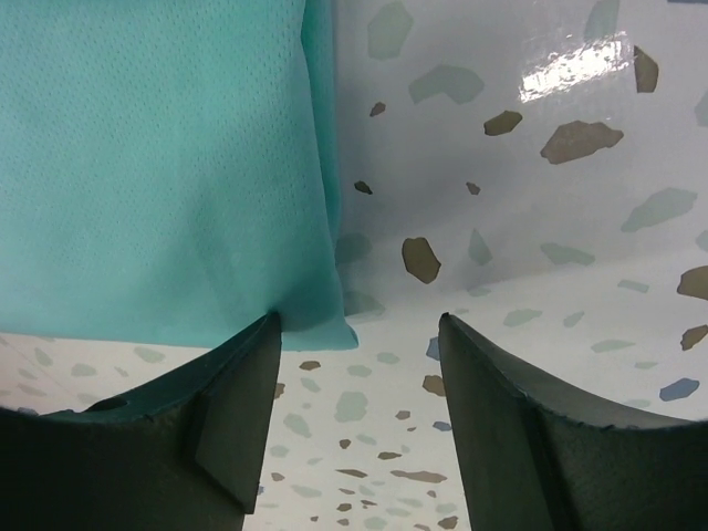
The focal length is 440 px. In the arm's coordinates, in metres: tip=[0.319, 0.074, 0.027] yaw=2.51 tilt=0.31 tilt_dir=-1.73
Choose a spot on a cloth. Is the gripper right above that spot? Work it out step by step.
Cloth: pixel (154, 166)
Going straight down, the gripper lands at: (366, 288)
Gap right in the picture ~ -0.064 m
Gap up in the picture ~ 0.051 m
Picture right, in the arm's axes = (cos(yaw), sin(yaw)) = (cos(2.51), sin(2.51)) = (-0.807, 0.590)
Picture up, in the arm's axes = (-sin(yaw), cos(yaw)) = (-0.590, -0.807)
Move = gap right * picture right + gap up * picture up = -0.064 * (-0.807, 0.590) + 0.051 * (-0.590, -0.807) = (0.022, -0.079) m
New position = tip + move = (0.319, 0.074) + (0.022, -0.079) = (0.341, -0.005) m
Distance to move = sqrt(0.022**2 + (-0.079)**2) = 0.082 m
Lined up (within 0.02 m)? 0.082 >= 0.02, so no
